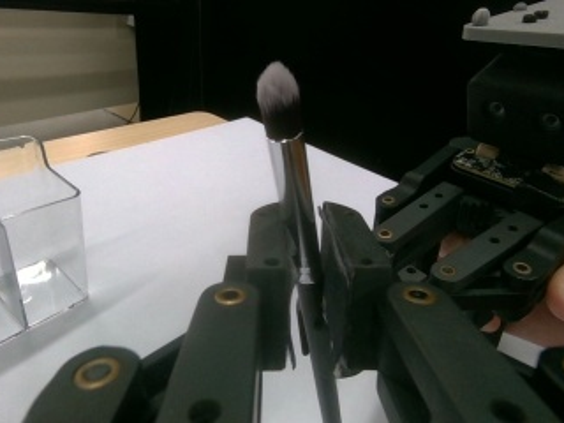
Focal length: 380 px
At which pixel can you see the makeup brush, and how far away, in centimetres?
[293, 171], 8 cm
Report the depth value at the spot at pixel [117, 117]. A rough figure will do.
195 cm
